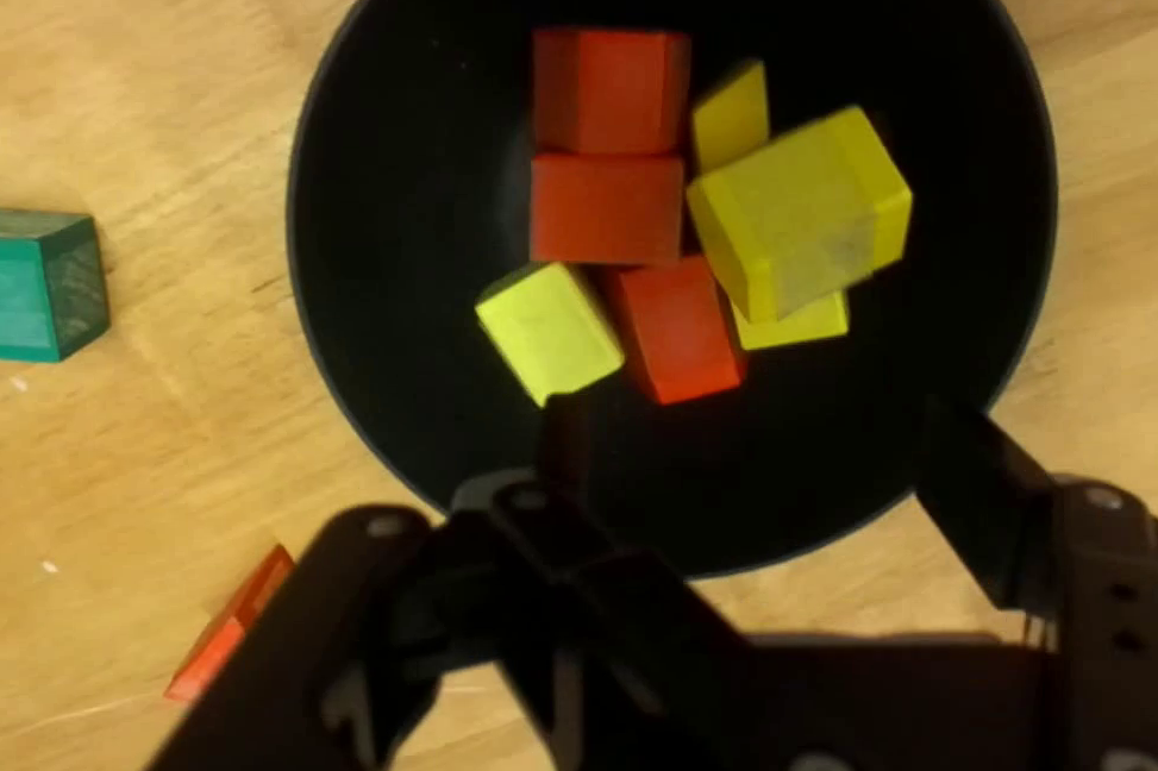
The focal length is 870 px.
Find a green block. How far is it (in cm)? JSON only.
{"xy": [1, 268], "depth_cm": 23.9}
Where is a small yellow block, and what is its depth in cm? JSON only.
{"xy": [545, 325], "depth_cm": 22.9}
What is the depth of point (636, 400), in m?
0.27
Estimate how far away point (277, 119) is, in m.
0.25
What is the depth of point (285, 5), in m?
0.24
